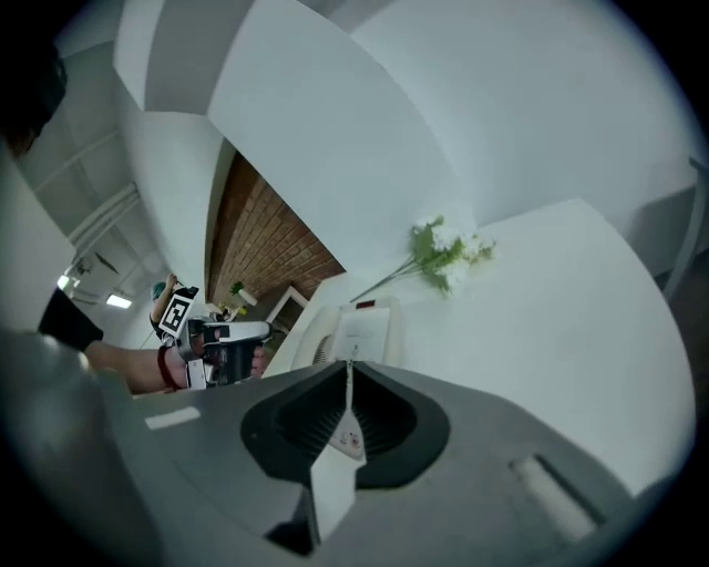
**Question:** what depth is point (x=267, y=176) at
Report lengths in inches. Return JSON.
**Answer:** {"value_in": 14.4}

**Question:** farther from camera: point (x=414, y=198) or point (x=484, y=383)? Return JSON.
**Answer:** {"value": "point (x=414, y=198)"}

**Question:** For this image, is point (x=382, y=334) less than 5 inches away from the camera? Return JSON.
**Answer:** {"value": false}

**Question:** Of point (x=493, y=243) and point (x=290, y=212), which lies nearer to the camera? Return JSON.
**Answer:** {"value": "point (x=493, y=243)"}

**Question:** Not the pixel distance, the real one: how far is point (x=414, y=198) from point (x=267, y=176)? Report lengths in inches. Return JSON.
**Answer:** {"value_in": 14.4}

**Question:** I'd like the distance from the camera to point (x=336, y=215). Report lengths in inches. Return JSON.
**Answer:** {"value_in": 15.4}

